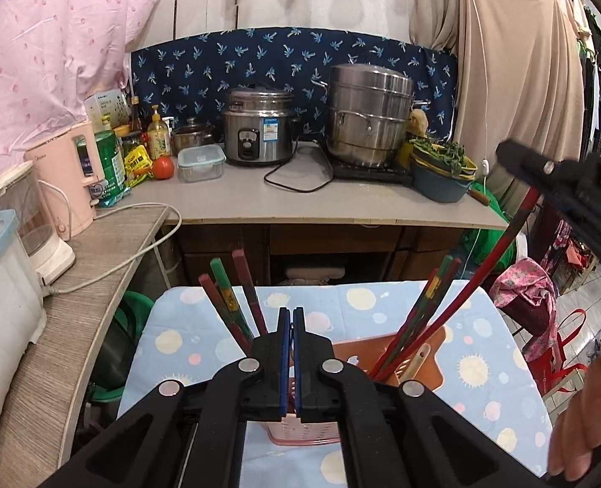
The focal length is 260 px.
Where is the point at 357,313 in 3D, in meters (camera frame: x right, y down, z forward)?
(0.097, 0.117, 0.420)

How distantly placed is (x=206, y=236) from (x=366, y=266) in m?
0.659

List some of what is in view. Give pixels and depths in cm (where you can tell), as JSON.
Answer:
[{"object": "blue dotted tablecloth", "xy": [484, 369], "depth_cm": 31.2}, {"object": "steel steamer pot", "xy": [369, 116], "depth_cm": 66.5}, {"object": "counter", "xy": [333, 202], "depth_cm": 67.1}, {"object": "pink perforated utensil holder", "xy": [417, 355]}, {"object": "pink kettle", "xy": [77, 172], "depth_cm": 41.1}, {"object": "rice cooker", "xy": [259, 126], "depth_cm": 73.9}]

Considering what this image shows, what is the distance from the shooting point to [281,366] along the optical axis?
0.264 ft

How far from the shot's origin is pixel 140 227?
48.1cm

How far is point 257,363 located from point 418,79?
1228 mm

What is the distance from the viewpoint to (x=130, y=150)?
726 mm

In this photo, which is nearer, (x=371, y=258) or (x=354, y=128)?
(x=354, y=128)

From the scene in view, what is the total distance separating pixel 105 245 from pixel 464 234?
1.154 meters

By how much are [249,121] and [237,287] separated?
0.535m

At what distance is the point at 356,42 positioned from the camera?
0.800 m

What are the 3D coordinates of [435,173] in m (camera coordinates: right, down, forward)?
(0.407, -0.212, 0.683)

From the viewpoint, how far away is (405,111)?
684 mm

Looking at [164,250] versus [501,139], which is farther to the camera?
[501,139]

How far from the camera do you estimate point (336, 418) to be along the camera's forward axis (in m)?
0.064

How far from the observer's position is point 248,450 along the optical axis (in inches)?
9.14

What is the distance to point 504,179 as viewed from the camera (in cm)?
103.0

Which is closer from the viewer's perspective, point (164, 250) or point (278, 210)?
point (278, 210)
